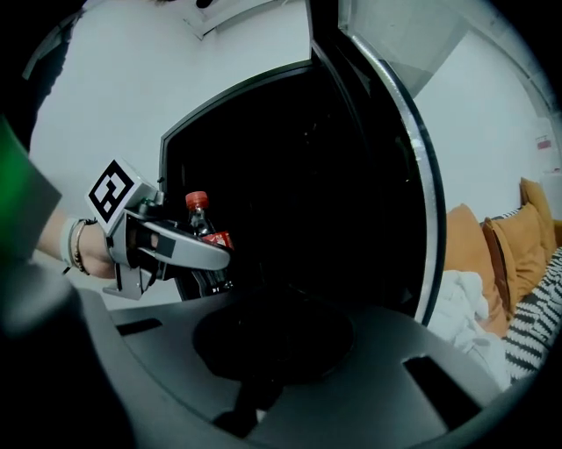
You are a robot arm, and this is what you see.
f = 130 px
the surface at (159,241) ↔ the surface at (214,262) distance - 6 centimetres
depth at the drink bottle - 16 centimetres
the surface at (215,247) → the surface at (186,262) length - 3 centimetres
